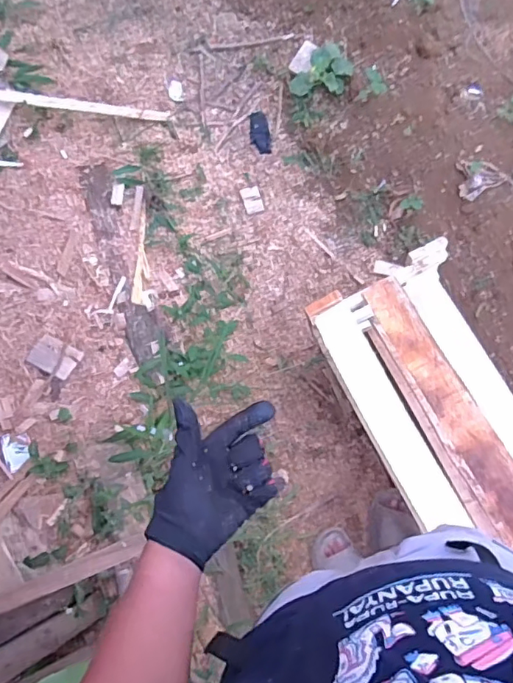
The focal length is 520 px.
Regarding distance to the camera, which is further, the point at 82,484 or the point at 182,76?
the point at 182,76

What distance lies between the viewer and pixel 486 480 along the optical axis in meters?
1.064

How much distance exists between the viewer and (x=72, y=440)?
1.245 m

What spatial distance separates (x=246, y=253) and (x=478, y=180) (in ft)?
2.276

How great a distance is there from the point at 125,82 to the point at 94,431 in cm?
111.1

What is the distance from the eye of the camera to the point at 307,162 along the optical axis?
64.94 inches

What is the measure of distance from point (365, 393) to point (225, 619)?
0.575m

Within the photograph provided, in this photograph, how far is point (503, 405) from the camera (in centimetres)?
127.8

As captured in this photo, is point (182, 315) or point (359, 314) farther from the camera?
point (182, 315)

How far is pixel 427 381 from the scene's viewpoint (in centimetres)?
112.5

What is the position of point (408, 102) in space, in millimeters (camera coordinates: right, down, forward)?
(449, -708, 1548)

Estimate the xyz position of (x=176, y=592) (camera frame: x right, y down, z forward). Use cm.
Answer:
(-7.2, 22.6, 46.7)

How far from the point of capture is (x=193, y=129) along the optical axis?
1.674m

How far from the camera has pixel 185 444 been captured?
52.9 cm

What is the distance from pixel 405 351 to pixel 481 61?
99.6 cm

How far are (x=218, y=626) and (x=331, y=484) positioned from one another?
47.0 cm

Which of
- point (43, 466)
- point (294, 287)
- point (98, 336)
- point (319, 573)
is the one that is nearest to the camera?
point (319, 573)

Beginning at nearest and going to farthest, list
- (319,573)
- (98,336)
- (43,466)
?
(319,573) < (43,466) < (98,336)

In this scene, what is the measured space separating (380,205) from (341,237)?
0.147 metres

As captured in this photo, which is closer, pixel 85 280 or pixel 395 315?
pixel 395 315

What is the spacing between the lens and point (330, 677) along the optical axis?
29.2cm

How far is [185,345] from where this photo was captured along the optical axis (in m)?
1.462

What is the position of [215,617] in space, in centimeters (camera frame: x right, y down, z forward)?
(-8.9, 59.8, 112.7)
